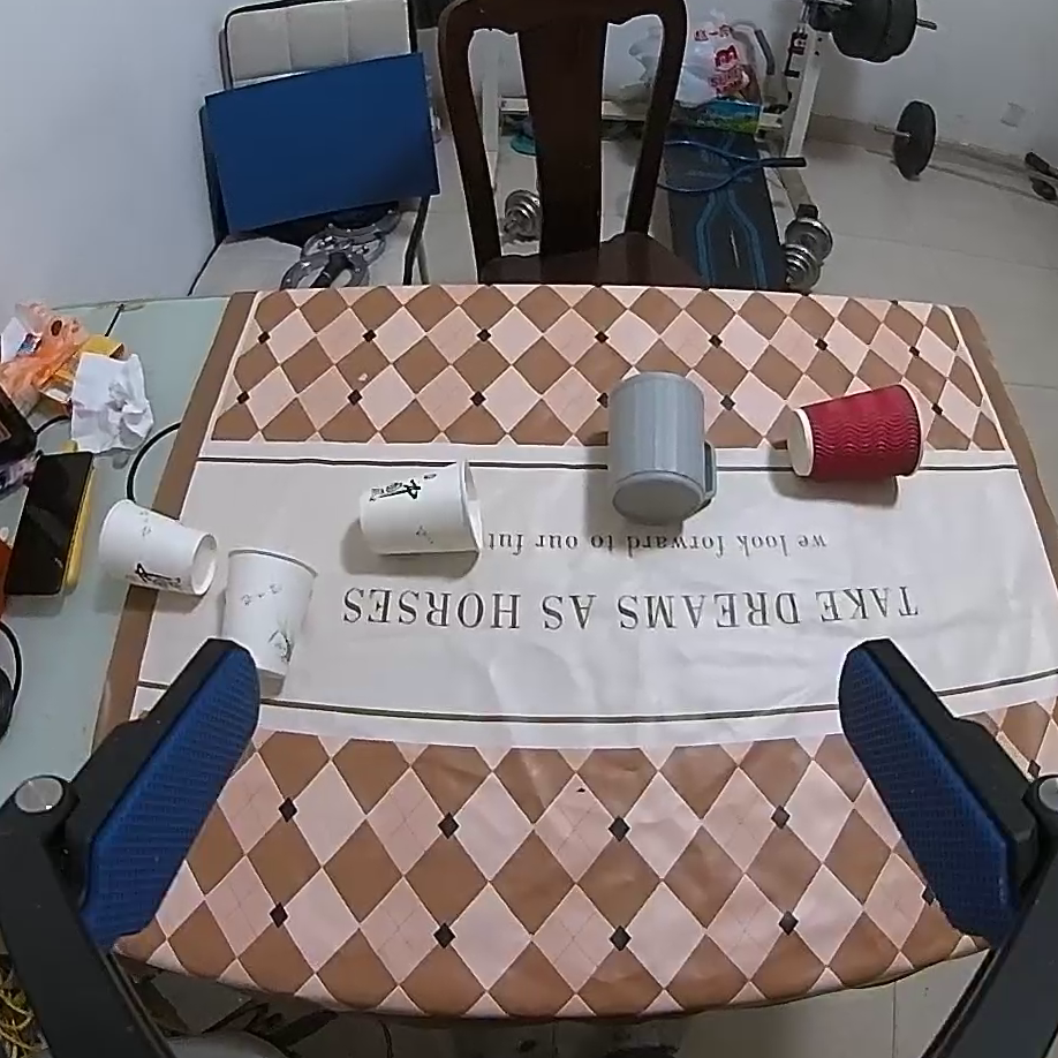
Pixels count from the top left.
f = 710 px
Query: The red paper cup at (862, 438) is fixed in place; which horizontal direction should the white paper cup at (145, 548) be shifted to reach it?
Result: Right.
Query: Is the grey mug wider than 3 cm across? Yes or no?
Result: Yes.
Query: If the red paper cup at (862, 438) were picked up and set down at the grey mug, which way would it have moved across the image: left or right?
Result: Left.
